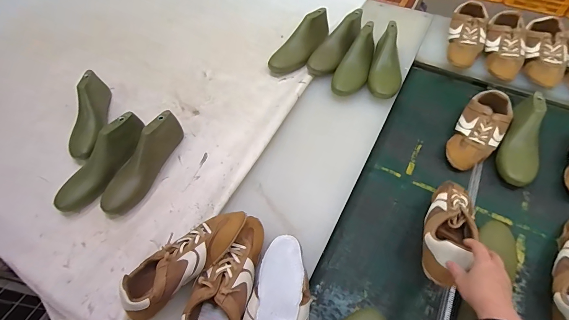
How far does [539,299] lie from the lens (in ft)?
2.052

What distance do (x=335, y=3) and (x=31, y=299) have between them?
4.366 feet

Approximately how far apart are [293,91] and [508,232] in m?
0.603

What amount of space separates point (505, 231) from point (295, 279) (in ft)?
1.550

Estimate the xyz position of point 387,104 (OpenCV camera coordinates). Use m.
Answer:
(0.281, -0.153, 0.855)

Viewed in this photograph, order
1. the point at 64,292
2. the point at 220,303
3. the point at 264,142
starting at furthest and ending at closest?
the point at 264,142 → the point at 64,292 → the point at 220,303

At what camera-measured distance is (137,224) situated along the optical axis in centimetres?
65.4

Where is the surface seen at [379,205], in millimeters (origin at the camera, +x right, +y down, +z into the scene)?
(226, 109, 738)

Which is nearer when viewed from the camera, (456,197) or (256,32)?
(456,197)

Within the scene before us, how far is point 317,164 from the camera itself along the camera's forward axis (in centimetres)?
75.6

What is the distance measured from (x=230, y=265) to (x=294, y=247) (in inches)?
5.16

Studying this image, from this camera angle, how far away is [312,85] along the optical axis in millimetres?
875

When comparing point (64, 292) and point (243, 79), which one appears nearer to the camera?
point (64, 292)

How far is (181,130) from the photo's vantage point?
77.5 cm

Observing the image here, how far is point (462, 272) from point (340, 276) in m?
0.237

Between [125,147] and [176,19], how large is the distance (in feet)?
1.748

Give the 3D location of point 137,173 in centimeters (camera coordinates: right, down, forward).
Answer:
(-34.8, 3.1, 68.7)

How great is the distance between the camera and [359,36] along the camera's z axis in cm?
87.9

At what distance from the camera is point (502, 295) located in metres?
0.414

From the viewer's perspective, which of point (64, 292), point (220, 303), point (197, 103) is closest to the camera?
point (220, 303)

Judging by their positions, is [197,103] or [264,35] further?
[264,35]

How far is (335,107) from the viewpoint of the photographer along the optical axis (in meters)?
0.841

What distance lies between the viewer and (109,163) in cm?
69.1
